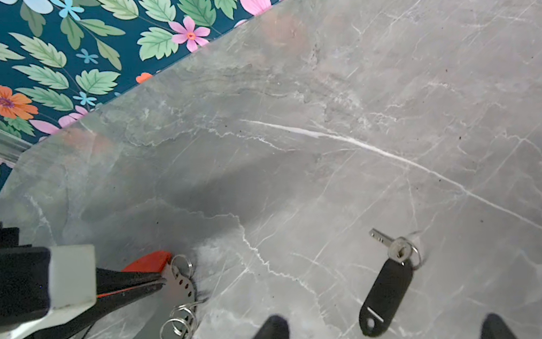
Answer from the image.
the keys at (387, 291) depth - 224 millimetres
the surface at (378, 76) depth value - 308 millimetres
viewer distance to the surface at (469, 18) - 265 millimetres
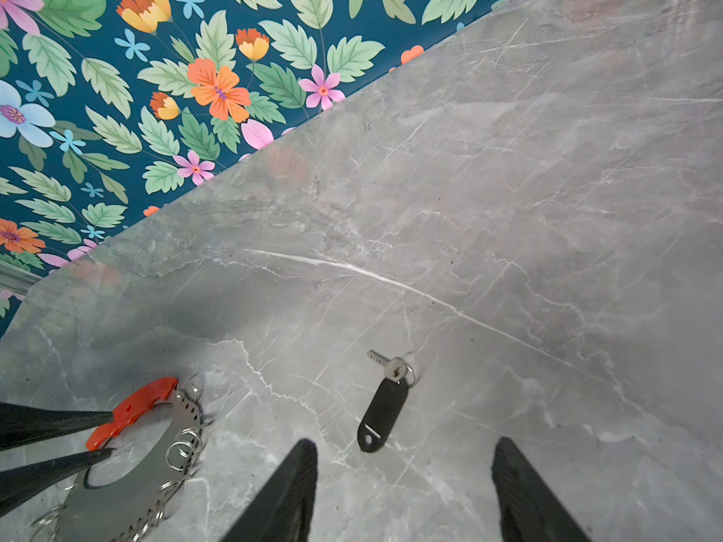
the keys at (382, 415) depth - 215 millimetres
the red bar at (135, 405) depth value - 357 millimetres
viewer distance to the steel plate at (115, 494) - 318 millimetres
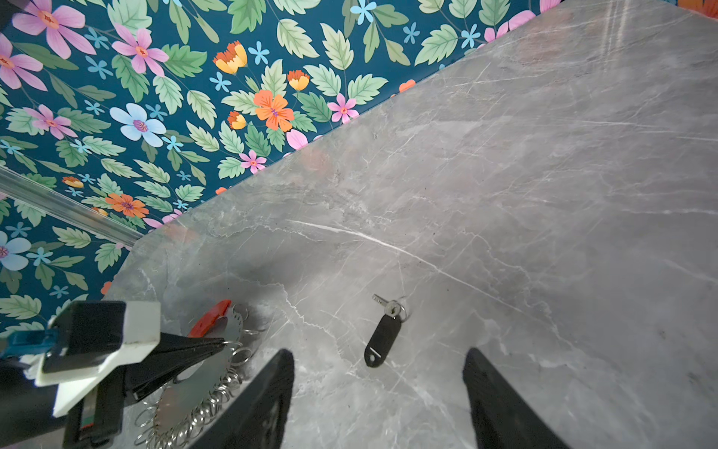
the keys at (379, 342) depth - 235 millimetres
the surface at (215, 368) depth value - 299 millimetres
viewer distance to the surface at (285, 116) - 511 millimetres
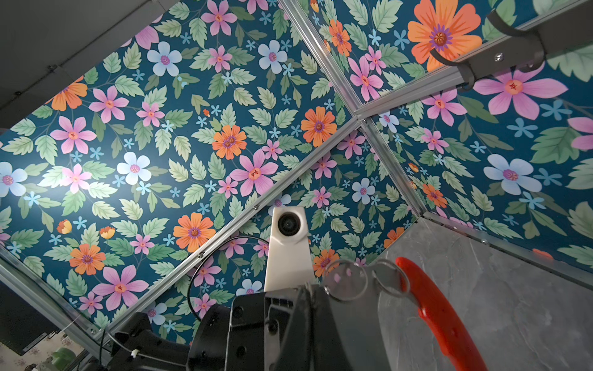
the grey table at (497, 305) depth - 397 millimetres
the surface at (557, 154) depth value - 299 millimetres
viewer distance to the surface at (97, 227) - 598 millimetres
